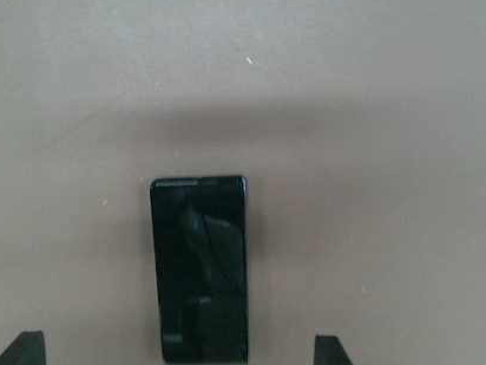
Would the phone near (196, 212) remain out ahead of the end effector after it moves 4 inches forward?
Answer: Yes
